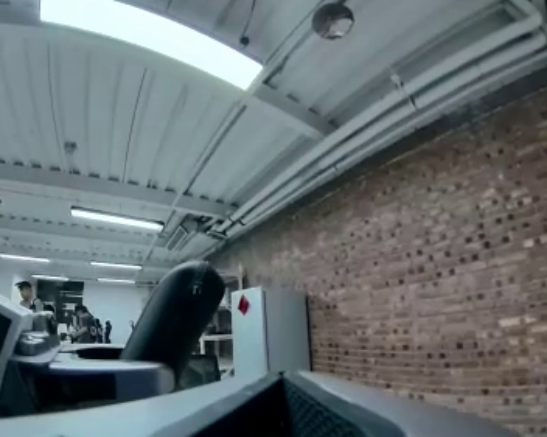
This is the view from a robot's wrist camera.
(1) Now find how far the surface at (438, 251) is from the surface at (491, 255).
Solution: Around 33 centimeters, point to point.
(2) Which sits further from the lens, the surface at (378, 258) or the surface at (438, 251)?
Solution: The more distant is the surface at (378, 258).
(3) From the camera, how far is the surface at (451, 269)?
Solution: It's roughly 122 centimeters from the lens.
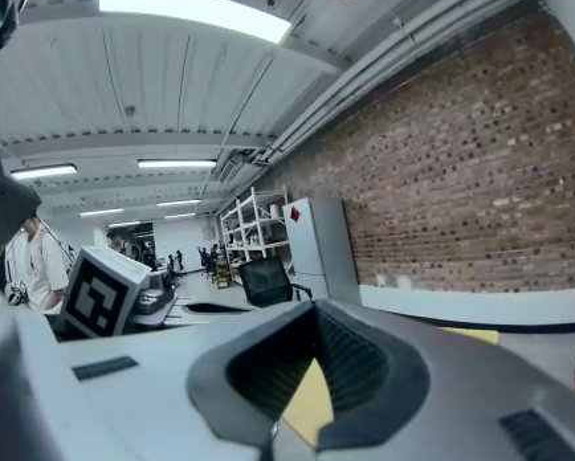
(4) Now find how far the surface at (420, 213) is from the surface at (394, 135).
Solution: Around 79 centimeters, point to point.
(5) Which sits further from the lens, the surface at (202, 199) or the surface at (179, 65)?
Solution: The more distant is the surface at (202, 199).
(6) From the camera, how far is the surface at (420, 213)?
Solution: It's roughly 155 centimeters from the lens.
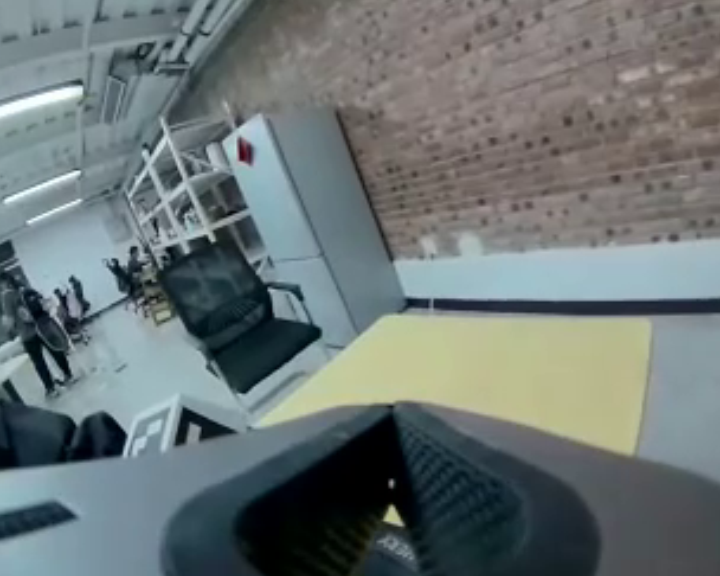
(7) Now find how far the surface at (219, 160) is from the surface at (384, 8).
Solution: Around 190 centimeters, point to point.
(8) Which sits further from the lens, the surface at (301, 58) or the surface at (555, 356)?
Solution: The more distant is the surface at (301, 58).
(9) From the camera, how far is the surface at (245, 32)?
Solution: It's roughly 223 centimeters from the lens.
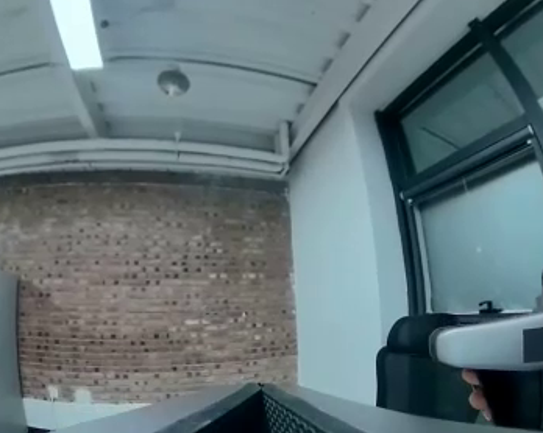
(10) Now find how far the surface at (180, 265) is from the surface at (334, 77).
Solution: Around 193 centimeters, point to point.
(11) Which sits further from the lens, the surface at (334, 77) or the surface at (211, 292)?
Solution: The more distant is the surface at (211, 292).
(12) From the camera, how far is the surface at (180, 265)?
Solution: It's roughly 194 centimeters from the lens.
